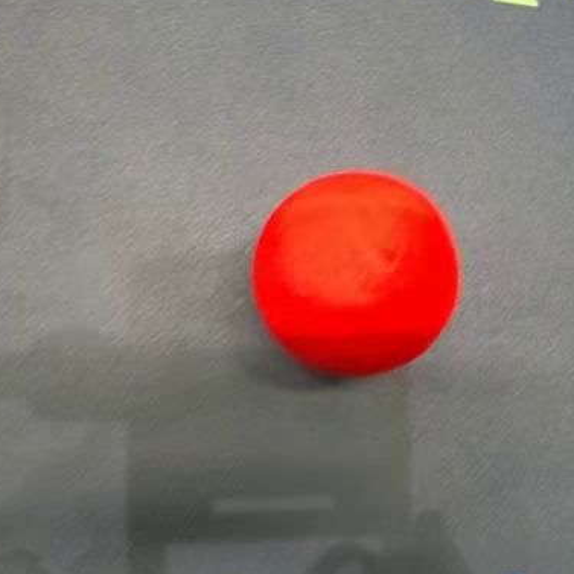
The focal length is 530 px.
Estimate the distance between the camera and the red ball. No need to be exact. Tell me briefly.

Estimated at 80 millimetres.

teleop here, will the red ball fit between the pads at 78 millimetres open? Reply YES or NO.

YES

